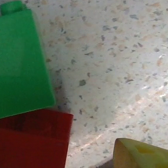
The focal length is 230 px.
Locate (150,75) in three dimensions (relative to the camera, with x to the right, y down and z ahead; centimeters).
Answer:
(3.4, -0.5, 12.6)

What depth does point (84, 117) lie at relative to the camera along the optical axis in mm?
127

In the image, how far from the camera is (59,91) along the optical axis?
0.398 feet

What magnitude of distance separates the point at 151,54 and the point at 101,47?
2.7cm

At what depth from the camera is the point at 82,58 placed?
11.8 cm

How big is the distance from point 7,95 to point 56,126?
0.097ft

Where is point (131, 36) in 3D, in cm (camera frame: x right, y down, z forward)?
(2.4, -2.4, 11.9)

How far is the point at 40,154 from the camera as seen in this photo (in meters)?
0.093

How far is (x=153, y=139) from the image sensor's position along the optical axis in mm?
136

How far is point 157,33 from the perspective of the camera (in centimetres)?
12.1

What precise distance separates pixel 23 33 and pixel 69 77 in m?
0.044

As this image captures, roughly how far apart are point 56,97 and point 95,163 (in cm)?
4.5

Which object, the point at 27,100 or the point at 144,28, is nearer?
the point at 27,100

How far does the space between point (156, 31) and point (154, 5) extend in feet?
0.043

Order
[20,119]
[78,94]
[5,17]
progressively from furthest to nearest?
[78,94], [20,119], [5,17]

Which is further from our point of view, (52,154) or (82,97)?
(82,97)

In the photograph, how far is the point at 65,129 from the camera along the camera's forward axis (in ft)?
0.342

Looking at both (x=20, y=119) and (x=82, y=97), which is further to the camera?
(x=82, y=97)

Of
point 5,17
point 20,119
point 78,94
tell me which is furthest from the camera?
point 78,94

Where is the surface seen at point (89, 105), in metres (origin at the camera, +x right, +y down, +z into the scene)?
(0.003, 0.011, 0.125)

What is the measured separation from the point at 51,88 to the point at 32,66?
0.011 metres

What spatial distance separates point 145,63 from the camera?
0.124m

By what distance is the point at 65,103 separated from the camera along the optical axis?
0.404 ft
